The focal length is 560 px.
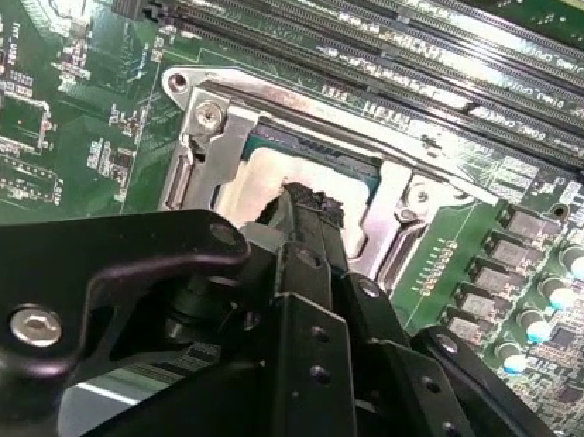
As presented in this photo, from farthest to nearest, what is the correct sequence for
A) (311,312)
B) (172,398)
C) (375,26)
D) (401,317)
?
(401,317) > (375,26) > (311,312) > (172,398)

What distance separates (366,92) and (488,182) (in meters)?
0.049

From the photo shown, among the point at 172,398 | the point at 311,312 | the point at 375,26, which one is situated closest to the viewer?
the point at 172,398

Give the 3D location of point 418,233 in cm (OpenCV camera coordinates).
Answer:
(4.0, 0.5, 18.2)

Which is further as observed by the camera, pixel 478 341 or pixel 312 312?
pixel 478 341

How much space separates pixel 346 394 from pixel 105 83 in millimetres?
131

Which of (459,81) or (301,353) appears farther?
(459,81)

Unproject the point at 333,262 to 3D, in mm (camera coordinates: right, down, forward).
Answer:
(10, 11, 132)

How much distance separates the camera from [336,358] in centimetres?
8.7

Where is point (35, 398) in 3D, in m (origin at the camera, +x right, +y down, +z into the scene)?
(-0.031, 0.021, 0.064)

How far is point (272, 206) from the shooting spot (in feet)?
0.534

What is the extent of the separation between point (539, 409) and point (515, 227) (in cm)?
8.2

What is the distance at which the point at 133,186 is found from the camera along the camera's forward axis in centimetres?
18.4

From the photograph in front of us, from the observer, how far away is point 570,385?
207 millimetres

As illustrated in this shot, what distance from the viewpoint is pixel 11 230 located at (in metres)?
0.080

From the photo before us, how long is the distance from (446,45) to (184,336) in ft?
0.364

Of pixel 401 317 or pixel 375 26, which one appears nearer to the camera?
pixel 375 26

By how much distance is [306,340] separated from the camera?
0.088 meters

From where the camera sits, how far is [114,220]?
95 mm

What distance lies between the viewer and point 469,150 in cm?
17.4

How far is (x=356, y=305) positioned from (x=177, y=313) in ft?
0.121

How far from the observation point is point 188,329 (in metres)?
0.105

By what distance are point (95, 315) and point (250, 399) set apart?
0.029m
